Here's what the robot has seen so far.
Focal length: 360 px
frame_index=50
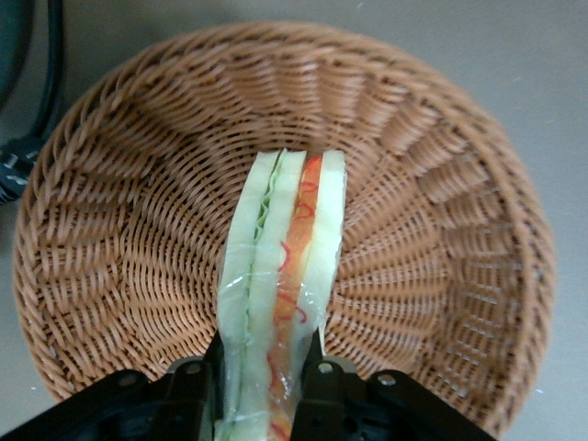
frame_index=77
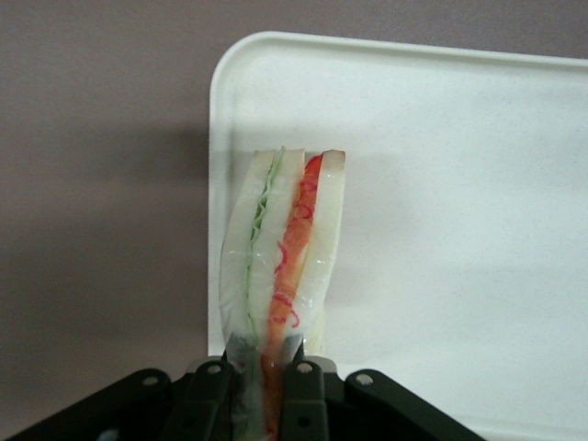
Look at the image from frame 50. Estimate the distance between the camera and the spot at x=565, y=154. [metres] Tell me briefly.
About 0.217 meters from the camera.

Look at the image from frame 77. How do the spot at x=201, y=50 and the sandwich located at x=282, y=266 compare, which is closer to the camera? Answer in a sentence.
The sandwich located at x=282, y=266 is the nearer one.

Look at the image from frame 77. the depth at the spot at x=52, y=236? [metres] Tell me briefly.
0.242 meters from the camera.

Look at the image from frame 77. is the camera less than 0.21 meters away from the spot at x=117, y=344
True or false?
false

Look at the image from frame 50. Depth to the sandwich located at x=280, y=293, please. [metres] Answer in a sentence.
That's 0.145 meters.

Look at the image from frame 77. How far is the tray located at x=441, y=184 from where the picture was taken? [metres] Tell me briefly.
Maybe 0.214 meters.

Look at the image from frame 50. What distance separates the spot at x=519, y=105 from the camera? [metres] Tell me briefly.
Estimated at 0.213 meters.

